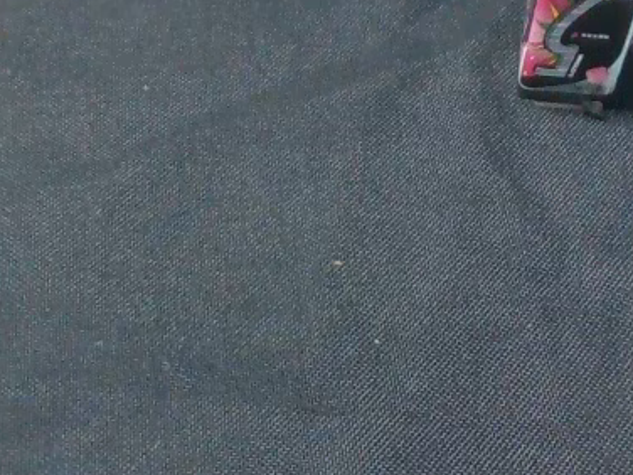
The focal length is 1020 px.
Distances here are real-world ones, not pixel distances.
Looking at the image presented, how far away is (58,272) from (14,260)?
20mm

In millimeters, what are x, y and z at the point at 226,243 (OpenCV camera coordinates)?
(-38, 3, 436)

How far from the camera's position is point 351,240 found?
1.427ft

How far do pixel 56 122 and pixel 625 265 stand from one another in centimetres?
26.0

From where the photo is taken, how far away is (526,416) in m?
0.39

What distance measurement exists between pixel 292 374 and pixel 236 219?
79 millimetres

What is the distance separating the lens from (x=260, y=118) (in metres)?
0.47

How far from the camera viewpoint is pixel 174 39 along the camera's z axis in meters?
0.50

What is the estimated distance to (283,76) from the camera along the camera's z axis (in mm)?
486

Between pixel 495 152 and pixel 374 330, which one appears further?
pixel 495 152

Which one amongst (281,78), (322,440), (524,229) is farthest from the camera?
(281,78)

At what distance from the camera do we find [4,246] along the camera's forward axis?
43.7 centimetres

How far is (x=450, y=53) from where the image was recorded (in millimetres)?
492

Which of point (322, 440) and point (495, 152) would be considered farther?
point (495, 152)

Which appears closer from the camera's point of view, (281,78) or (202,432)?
(202,432)

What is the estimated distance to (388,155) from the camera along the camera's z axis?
459 millimetres

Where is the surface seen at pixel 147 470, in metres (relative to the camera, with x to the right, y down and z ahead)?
(-0.064, 0.088, 0.380)

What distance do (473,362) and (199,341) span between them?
0.361 ft

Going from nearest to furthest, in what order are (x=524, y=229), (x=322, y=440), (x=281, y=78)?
(x=322, y=440), (x=524, y=229), (x=281, y=78)

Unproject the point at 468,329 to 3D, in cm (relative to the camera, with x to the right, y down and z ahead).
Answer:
(6.1, 3.7, 41.0)

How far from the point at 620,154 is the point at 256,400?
0.644 ft

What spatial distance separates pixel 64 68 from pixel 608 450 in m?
0.30

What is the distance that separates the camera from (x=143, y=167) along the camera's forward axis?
459mm
